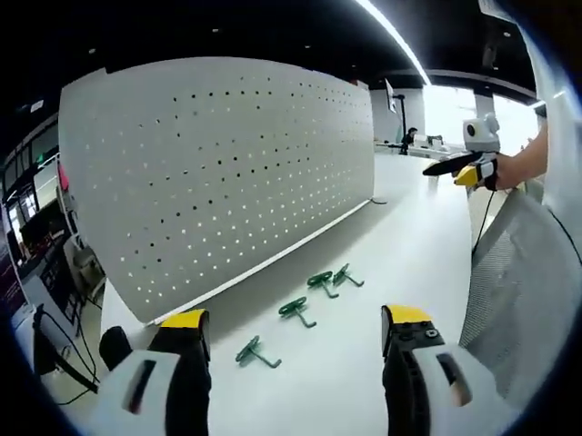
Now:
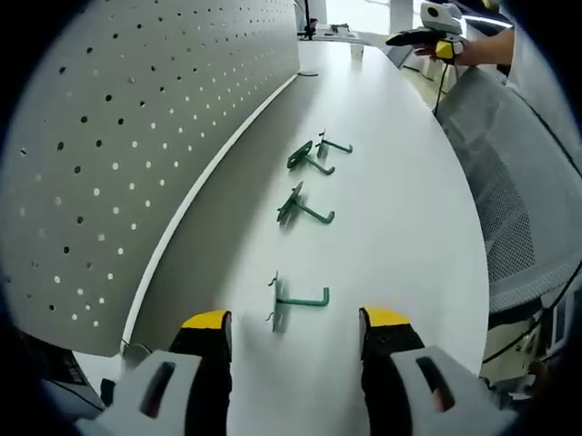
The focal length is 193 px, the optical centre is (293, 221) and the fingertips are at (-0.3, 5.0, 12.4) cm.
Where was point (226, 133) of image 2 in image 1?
[282, 245]
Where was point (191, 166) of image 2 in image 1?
[248, 260]
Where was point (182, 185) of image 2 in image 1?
[237, 269]
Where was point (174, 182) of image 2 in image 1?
[234, 263]
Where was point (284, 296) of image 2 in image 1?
[255, 350]
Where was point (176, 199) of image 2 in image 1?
[229, 275]
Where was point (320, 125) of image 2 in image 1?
[351, 259]
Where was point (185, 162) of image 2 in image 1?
[247, 255]
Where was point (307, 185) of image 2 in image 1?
[311, 301]
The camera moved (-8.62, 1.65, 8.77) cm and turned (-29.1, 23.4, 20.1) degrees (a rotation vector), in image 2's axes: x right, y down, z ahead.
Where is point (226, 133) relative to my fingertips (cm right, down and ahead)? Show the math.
In image 1: (282, 245)
Lens distortion: too large to triangulate
Depth by eye ~ 23.7 cm
Right of the camera ~ -9.3 cm
Down from the camera ~ -12.3 cm
Offset = (right, down, depth) - fingertips = (-9.3, -12.3, 23.7) - (-0.3, 5.0, 12.4) = (-9.0, -17.3, 11.3) cm
Would closing now pinch that exact spot? no
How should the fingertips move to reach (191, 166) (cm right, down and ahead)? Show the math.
In image 1: (248, 260)
Lens distortion: too large to triangulate
Depth by eye ~ 19.0 cm
Right of the camera ~ -11.6 cm
Down from the camera ~ -6.2 cm
Offset = (right, down, depth) - fingertips = (-11.6, -6.2, 19.0) - (-0.3, 5.0, 12.4) = (-11.3, -11.2, 6.6) cm
Would closing now pinch that exact spot? no
